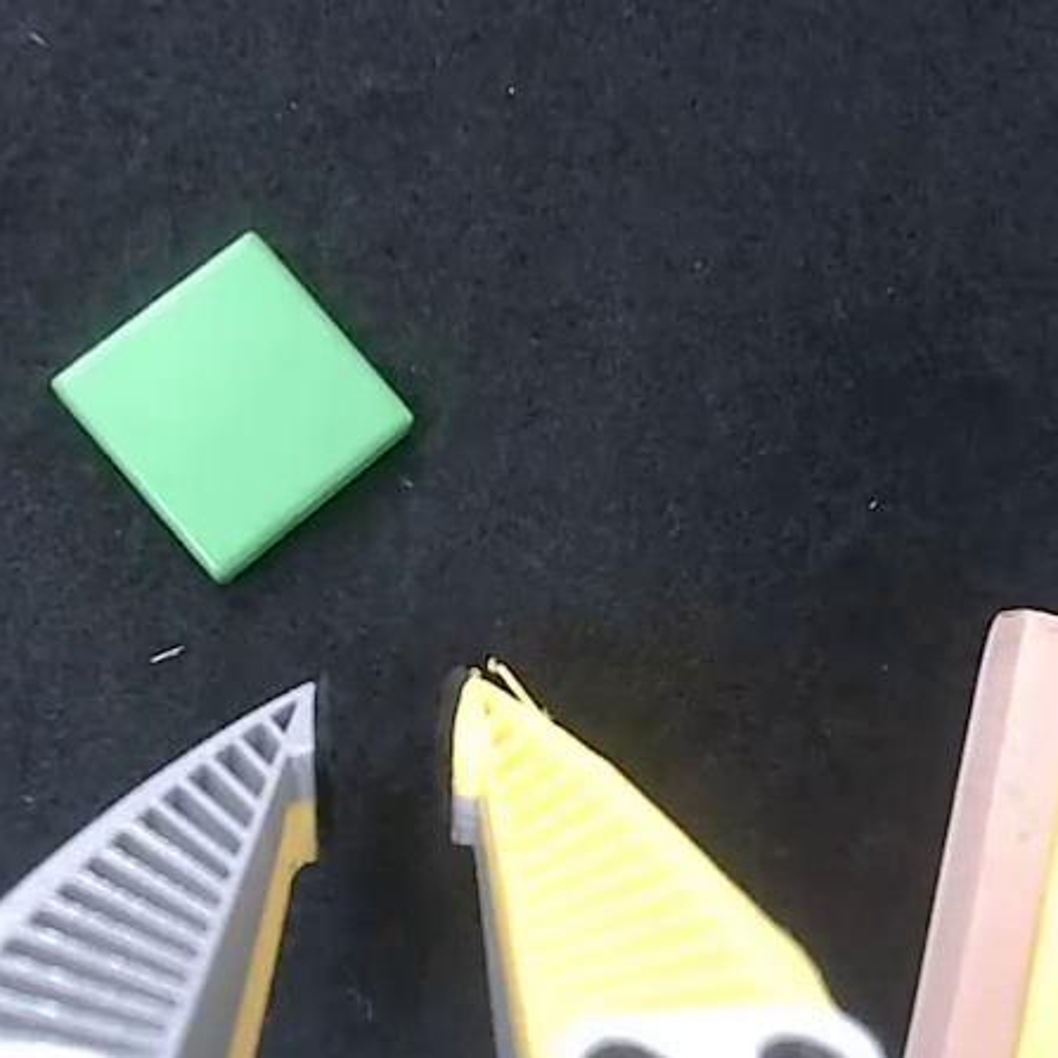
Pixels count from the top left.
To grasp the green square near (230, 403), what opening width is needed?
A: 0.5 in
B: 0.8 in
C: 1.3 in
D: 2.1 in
C

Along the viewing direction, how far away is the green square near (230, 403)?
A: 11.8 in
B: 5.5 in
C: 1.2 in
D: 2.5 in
B

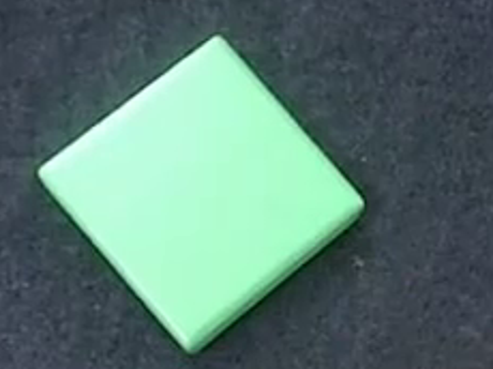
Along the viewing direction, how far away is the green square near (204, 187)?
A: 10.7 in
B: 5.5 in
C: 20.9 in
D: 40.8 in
B

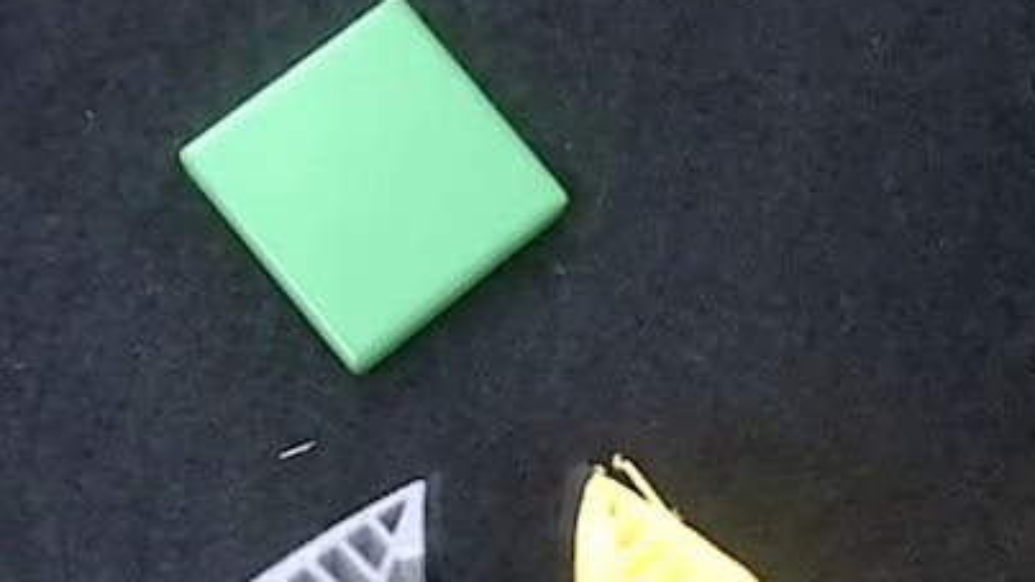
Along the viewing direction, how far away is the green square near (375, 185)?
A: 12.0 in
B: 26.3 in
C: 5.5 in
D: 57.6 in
C

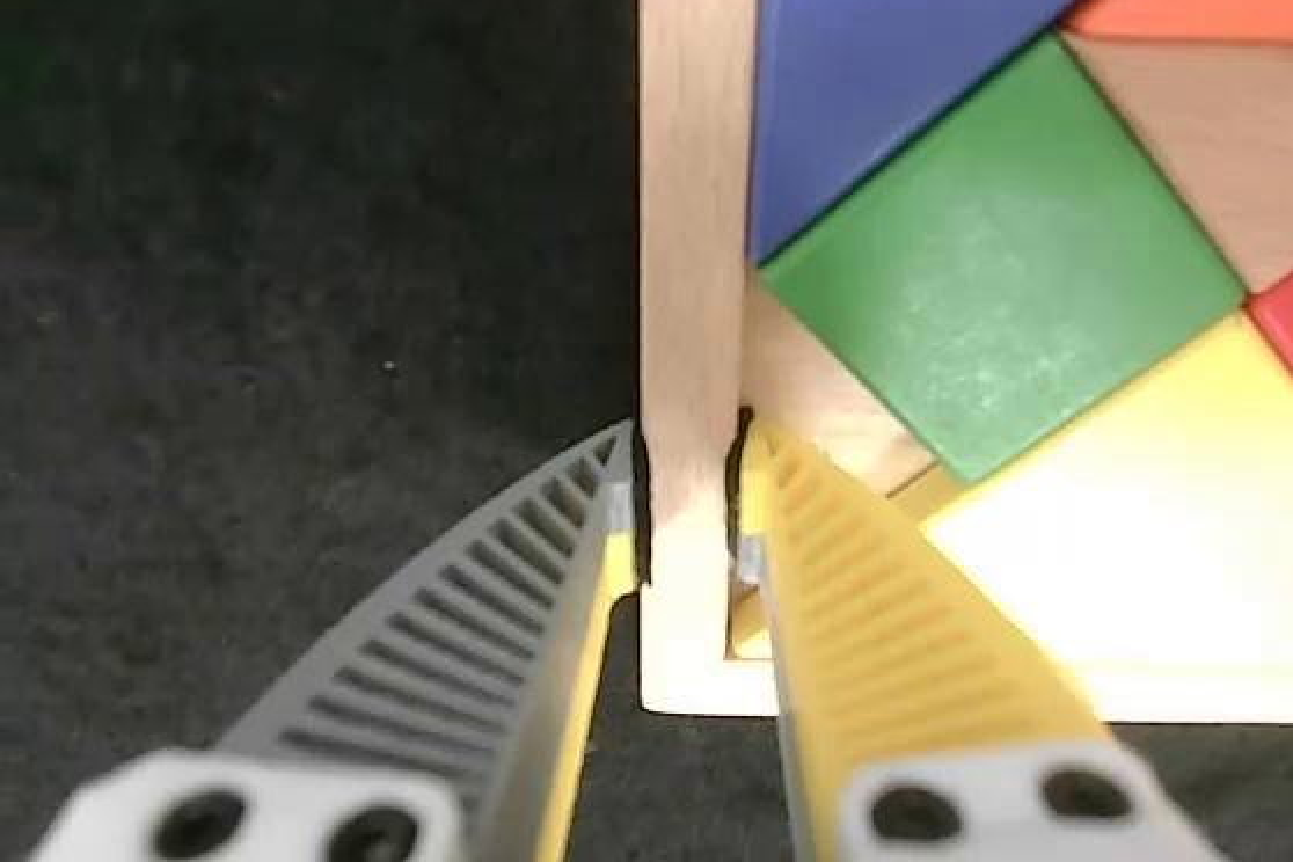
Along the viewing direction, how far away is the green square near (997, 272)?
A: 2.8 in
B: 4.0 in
B

